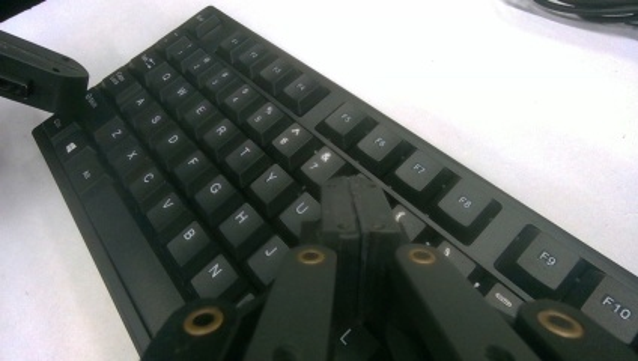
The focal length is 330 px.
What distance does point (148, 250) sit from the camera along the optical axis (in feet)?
0.414

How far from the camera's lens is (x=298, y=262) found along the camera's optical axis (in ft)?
0.220

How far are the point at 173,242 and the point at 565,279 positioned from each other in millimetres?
130

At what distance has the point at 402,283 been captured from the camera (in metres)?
0.064

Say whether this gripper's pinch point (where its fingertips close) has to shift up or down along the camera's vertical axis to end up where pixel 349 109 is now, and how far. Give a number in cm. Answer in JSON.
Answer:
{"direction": "up", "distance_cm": 3.7}

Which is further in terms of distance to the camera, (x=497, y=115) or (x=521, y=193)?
(x=497, y=115)

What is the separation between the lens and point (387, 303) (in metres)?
0.074

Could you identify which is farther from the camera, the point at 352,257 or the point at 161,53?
the point at 161,53

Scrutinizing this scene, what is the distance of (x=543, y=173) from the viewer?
0.441 feet

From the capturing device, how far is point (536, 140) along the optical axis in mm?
143

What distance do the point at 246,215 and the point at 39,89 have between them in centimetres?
11.8

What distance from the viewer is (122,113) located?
0.170 m

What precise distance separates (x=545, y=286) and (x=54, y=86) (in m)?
0.209

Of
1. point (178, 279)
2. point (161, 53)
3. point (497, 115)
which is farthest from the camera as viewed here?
point (161, 53)

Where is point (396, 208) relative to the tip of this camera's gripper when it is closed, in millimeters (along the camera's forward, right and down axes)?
(1, 18, 3)

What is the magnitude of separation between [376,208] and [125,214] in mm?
110

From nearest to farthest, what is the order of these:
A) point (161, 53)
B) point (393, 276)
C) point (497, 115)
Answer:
point (393, 276) < point (497, 115) < point (161, 53)

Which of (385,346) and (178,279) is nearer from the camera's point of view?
(385,346)

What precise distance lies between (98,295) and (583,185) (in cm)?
20.6

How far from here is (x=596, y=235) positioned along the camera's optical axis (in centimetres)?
11.9

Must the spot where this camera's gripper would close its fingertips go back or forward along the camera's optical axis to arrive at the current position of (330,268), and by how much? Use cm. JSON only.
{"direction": "back", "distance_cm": 4.7}

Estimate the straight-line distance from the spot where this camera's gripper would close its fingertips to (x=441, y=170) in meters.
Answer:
0.037

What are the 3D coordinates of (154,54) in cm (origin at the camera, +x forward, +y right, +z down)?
(18.7, -9.4, -7.2)

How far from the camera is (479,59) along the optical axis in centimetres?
17.2

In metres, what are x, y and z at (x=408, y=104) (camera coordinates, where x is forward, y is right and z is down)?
(0.165, 0.045, -0.038)

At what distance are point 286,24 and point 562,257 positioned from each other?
196 millimetres

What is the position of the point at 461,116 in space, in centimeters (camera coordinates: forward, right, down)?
(15.5, 6.8, -3.0)
